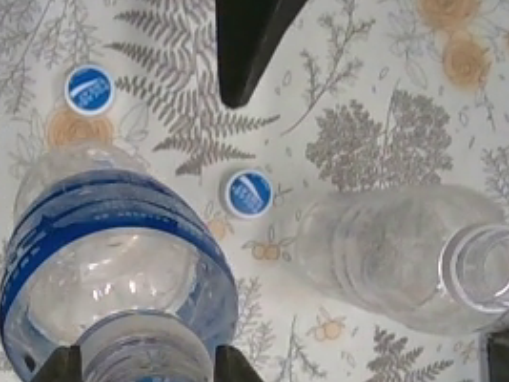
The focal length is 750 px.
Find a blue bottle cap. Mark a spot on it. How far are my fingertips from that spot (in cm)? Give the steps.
Where the fingertips would meet: at (151, 364), depth ~ 14.9 cm
Blue bottle cap: at (88, 86), depth ~ 42.9 cm
Ahead = object depth - fingertip depth = 42.9 - 14.9 = 28.0 cm
Right of the fingertips ~ -3.9 cm
Down from the fingertips ~ -12.3 cm
Total distance = sqrt(ahead**2 + right**2 + down**2) = sqrt(28.0**2 + (-3.9)**2 + (-12.3)**2) = 30.8 cm
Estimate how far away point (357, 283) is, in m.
0.326
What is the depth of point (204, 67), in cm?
44.7
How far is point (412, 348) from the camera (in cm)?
46.3
